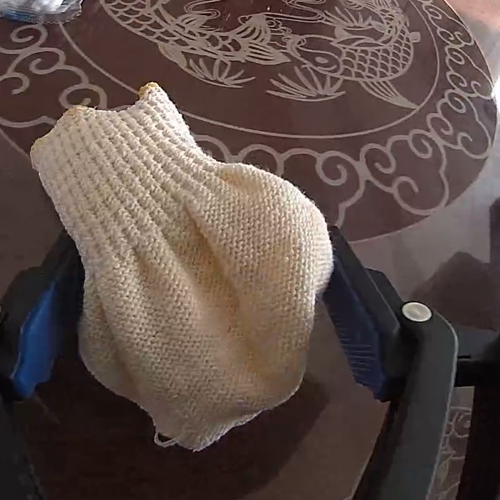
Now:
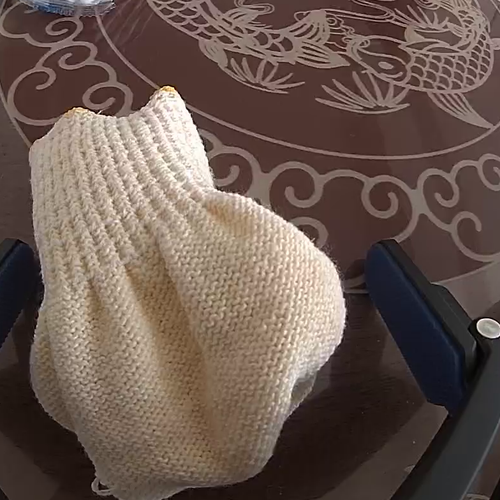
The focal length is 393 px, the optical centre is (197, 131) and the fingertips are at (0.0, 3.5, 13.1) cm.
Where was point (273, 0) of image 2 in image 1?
[218, 6]
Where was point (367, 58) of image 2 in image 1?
[305, 55]
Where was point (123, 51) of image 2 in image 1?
[90, 56]
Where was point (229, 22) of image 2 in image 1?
[182, 26]
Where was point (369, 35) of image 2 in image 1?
[304, 34]
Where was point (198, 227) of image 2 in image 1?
[217, 191]
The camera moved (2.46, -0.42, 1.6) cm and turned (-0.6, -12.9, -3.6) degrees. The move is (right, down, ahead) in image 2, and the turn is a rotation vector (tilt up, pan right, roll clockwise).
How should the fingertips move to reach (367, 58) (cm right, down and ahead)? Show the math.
Match in image 1: (305, 55)
Lens distortion: too large to triangulate
Depth by eye ≈ 16.2 cm
Right of the camera ≈ 7.6 cm
Down from the camera ≈ -3.2 cm
Offset = (right, down, depth) - fingertips = (7.6, -3.2, 16.2) - (0.0, 3.5, 13.1) = (7.6, -6.7, 3.1) cm
Between the fingers? no
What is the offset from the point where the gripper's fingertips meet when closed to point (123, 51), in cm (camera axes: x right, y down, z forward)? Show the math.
Match in image 1: (90, 56)
Lens distortion: small
Without the rotation = (90, 56) rotated by (0.6, 12.9, 3.6) degrees = (186, 51)
Shift in x = 186 - 123 = 63 px
Pixels from centre = 186 - 197 = -11 px
Depth = (focal length × move right - pixels from centre × move ahead) / shift = (393 × 2.46 - (-11) × 1.6) / 63 = (966.78 - (-17.6)) / 63 = 984.38 / 63 = 15.6 cm
Right of the camera = (x - centre x) × depth / focal length = (123 - 197) × 15.6 / 393 = -2.9 cm
Down from the camera = (y - centre y) × depth / focal length = (51 - 131) × 15.6 / 393 = -3.2 cm
Offset = (right, down, depth) - fingertips = (-2.9, -3.2, 15.6) - (0.0, 3.5, 13.1) = (-2.9, -6.7, 2.5) cm
Between the fingers? no
